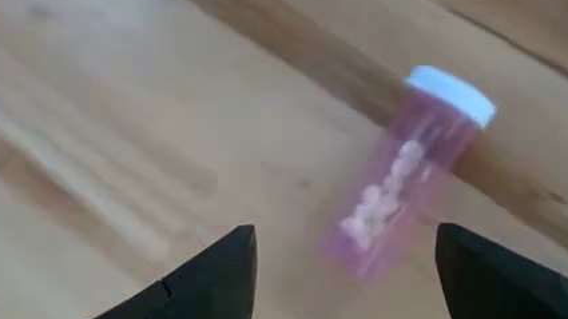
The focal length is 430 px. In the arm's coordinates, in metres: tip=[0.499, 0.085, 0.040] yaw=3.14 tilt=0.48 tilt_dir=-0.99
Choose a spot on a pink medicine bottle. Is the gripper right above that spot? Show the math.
Pink medicine bottle: pixel (400, 176)
Where the gripper would land: (374, 226)
Offset right in the image ≈ 0.008 m
Offset up in the image ≈ 0.017 m
Image right, in the arm's axes = (cos(yaw), sin(yaw)) = (cos(3.14), sin(3.14)) = (-1.000, 0.002)
Image up, in the arm's axes = (-sin(yaw), cos(yaw)) = (-0.002, -1.000)
Move = offset right × image right + offset up × image up = 0.008 × (-1.000, 0.002) + 0.017 × (-0.002, -1.000) = (-0.008, -0.017) m
Goal = tip + move = (0.499, 0.085) + (-0.008, -0.017) = (0.491, 0.068) m
Length of the move = √((-0.008)² + (-0.017)²) = 0.019 m
Lined up (within 0.02 m)? 0.019 < 0.02, so yes
